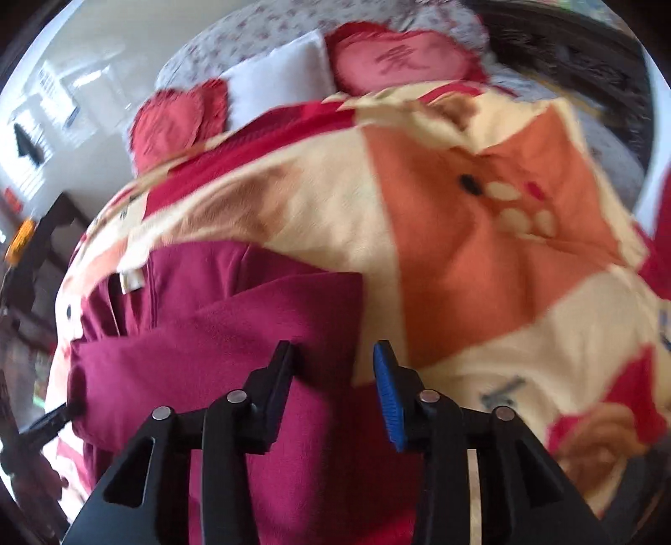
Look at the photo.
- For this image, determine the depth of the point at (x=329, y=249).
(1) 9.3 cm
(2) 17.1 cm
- 2
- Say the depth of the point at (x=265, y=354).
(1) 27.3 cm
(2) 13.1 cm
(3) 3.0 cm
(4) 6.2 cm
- 2
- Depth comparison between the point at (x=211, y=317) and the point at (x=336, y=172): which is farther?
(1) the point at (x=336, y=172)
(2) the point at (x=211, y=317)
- 1
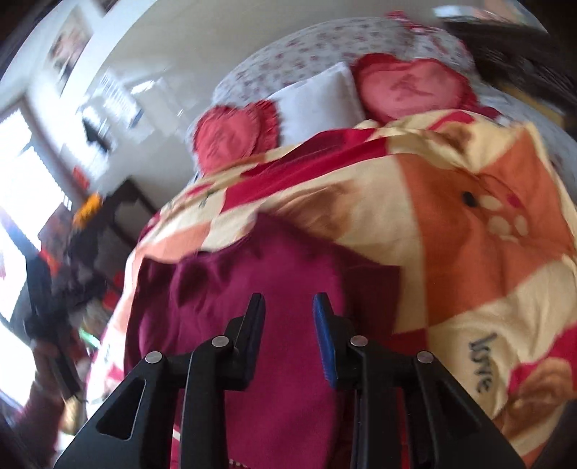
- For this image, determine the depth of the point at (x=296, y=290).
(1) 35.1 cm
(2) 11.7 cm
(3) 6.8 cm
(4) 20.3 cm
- 4
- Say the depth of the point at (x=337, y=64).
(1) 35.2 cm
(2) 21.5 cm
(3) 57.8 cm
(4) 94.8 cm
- 3
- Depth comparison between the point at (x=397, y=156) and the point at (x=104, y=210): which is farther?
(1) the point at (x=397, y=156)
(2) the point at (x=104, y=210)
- 2
